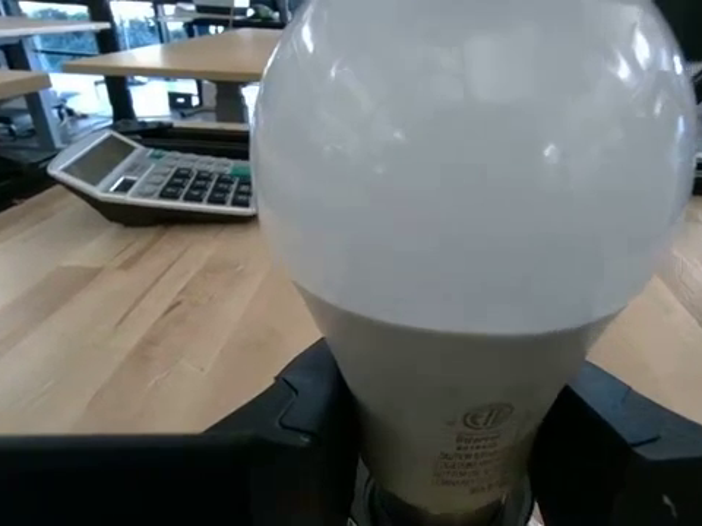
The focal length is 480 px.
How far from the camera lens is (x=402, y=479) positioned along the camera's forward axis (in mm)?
81

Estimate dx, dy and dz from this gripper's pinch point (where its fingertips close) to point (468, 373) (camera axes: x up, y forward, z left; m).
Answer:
(0.006, -0.048, 0.006)

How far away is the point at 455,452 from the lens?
7.2 centimetres

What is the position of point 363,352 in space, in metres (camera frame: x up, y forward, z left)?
(-0.012, 0.064, -0.002)

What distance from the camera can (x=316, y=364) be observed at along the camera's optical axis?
83 mm

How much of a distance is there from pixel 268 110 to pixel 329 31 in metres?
0.013

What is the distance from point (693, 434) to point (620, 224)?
0.098ft

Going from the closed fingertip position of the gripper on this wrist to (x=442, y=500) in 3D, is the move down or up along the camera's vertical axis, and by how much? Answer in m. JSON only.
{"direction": "down", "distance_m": 0.022}

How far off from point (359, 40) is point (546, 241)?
0.032m

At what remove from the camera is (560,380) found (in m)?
0.063

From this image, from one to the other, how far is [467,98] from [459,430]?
1.82 inches

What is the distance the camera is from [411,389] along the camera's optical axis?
0.064 m

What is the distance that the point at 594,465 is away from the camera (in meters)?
0.062

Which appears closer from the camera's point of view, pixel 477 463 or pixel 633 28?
pixel 633 28

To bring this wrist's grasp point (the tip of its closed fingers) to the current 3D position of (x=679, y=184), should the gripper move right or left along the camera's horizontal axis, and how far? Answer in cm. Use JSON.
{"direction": "right", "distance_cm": 1.9}

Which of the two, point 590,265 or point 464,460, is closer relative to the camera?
point 590,265

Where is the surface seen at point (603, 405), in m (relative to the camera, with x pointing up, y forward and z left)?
(-0.021, 0.064, -0.036)

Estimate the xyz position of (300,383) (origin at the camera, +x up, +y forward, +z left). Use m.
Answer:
(-0.019, 0.075, 0.008)

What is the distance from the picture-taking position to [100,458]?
3.7 cm

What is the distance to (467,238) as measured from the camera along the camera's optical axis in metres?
0.053

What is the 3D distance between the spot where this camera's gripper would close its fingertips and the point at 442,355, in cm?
5.1

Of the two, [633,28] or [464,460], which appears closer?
[633,28]

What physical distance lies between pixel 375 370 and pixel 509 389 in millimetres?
18

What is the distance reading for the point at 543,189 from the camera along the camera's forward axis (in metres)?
0.051
